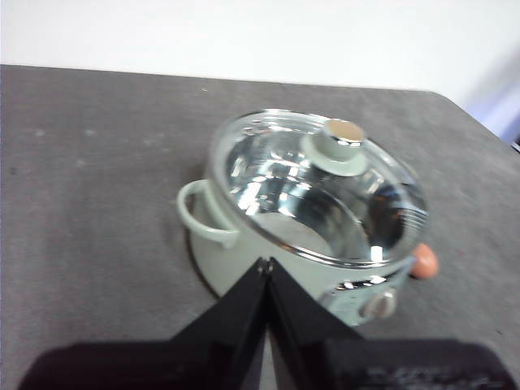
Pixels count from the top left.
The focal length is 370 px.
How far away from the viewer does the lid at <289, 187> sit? It's about 0.491 meters away.
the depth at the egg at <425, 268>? 0.497 meters or so.
